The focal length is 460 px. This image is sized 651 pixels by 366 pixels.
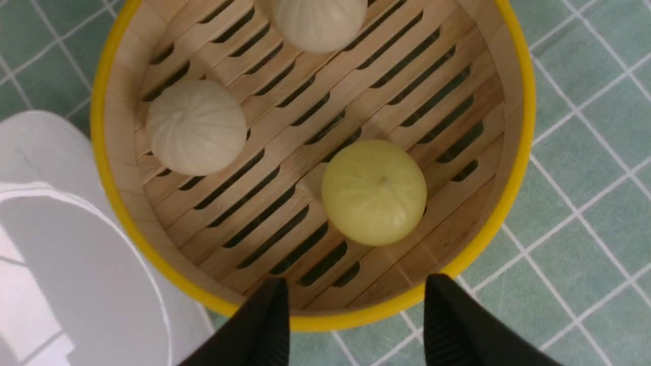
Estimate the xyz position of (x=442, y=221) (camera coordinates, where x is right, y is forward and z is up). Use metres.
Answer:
(0.058, 0.252, -0.016)

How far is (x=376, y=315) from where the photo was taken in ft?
0.723

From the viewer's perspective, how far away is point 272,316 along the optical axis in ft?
0.323

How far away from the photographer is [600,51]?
0.992ft

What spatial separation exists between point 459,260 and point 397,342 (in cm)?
8.5

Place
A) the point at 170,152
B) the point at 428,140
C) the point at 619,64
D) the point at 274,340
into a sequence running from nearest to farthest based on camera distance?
1. the point at 274,340
2. the point at 170,152
3. the point at 428,140
4. the point at 619,64

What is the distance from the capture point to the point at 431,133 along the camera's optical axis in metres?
0.273

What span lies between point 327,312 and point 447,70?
0.156 m

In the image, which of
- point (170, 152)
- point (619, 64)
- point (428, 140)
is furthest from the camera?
point (619, 64)

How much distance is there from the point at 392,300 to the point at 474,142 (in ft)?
0.321

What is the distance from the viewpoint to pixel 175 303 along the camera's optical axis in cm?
28.4

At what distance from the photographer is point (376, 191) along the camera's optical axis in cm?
23.6

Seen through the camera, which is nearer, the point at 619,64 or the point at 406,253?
the point at 406,253

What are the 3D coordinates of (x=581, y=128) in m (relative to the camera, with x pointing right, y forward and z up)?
(0.157, 0.295, 0.040)

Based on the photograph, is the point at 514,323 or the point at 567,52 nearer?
the point at 514,323

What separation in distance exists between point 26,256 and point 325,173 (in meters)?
0.206

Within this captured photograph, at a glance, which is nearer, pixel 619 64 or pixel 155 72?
pixel 155 72

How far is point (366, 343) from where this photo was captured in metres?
0.283

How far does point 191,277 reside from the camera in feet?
0.777

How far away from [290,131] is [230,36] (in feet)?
0.239

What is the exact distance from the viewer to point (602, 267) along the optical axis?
0.923 ft

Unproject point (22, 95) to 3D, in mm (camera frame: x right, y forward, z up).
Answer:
(-217, 320, 67)

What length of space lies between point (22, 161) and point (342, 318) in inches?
9.31
